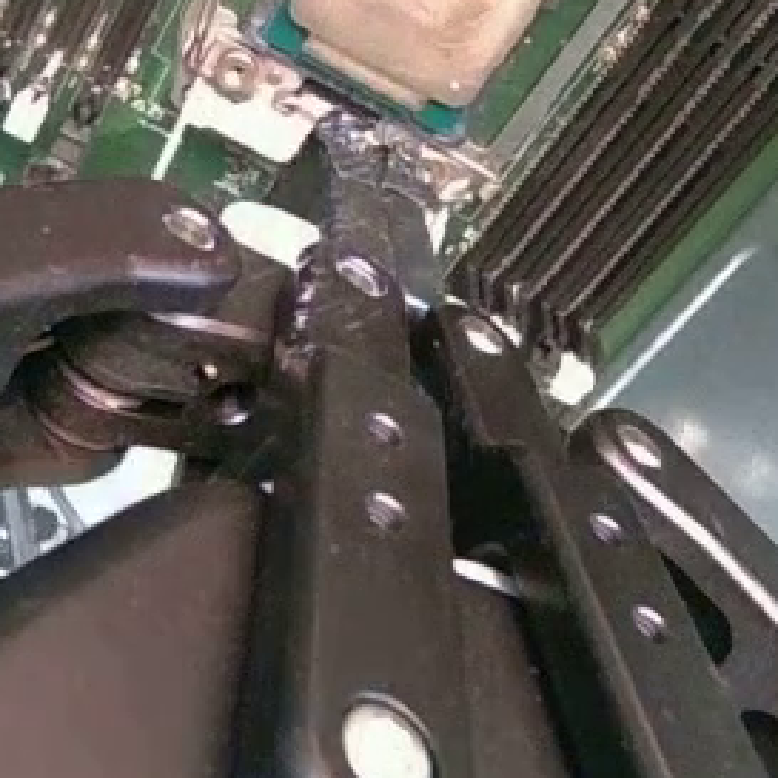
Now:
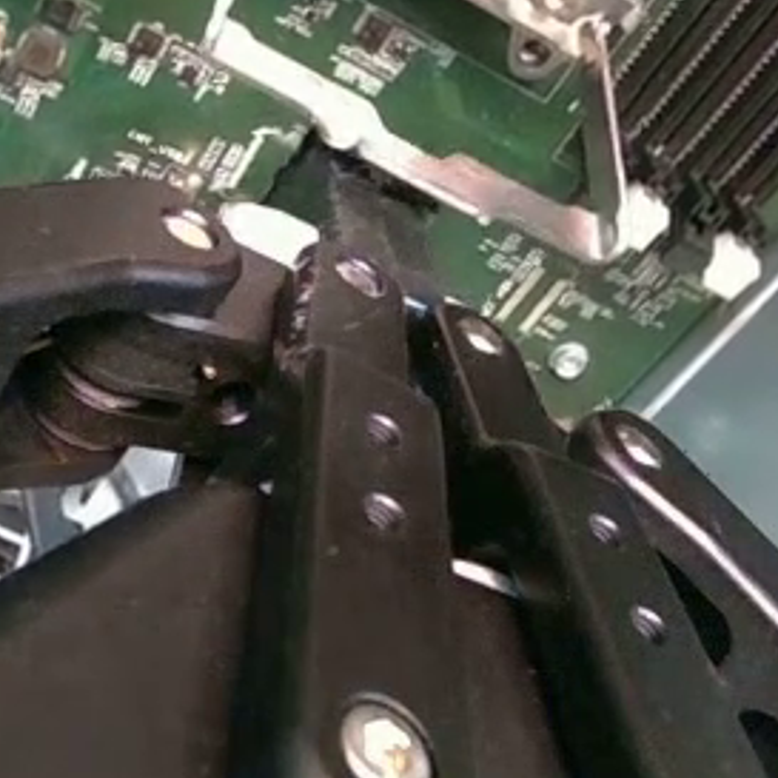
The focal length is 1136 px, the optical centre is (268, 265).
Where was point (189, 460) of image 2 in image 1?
on the gripper
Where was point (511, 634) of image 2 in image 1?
on the gripper
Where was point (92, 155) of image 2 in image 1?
hidden
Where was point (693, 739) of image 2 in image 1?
on the gripper
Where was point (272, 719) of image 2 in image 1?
on the gripper
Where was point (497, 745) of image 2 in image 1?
on the gripper
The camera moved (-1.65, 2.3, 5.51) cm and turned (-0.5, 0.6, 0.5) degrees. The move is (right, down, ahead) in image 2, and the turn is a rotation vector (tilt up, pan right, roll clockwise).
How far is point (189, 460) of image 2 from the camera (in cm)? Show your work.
In image 1: it moves with the camera, so can't triangulate
Depth ≈ 11.4 cm
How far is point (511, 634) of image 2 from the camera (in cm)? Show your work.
In image 1: it moves with the camera, so can't triangulate
Depth ≈ 8.7 cm
